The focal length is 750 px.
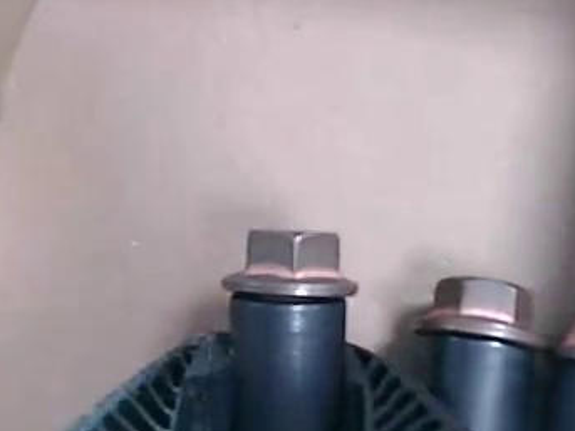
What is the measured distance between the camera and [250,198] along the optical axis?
0.150 meters

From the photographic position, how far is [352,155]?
15.0cm

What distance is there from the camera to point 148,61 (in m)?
0.165

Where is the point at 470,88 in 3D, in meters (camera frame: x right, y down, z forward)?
(0.036, -0.025, 0.150)

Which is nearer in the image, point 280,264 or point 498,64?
point 280,264

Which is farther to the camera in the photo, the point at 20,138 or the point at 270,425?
the point at 20,138

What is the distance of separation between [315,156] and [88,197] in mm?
48

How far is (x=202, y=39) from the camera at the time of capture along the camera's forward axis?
16.5 cm

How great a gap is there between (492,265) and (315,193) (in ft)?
0.119

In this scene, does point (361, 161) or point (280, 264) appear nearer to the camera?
point (280, 264)

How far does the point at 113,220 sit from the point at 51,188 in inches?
0.63

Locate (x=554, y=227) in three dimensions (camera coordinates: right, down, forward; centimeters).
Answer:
(4.9, 0.2, 13.7)

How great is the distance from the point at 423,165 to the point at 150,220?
5.5 centimetres

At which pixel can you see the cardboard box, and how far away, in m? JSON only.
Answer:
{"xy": [259, 67], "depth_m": 0.160}

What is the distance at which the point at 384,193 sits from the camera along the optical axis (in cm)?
14.6

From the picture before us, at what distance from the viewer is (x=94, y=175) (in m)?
0.159

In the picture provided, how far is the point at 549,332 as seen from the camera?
0.131m

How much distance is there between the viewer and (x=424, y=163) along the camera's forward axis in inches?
5.76
